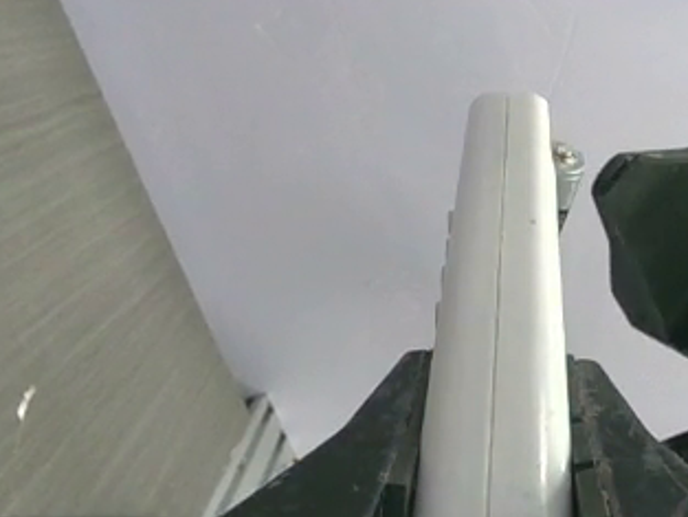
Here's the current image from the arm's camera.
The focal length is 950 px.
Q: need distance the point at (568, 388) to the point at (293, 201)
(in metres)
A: 0.716
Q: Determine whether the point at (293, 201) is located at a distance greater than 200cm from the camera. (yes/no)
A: no
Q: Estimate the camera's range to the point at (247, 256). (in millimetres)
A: 848
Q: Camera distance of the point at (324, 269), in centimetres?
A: 84.6
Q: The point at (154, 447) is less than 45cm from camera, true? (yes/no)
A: no
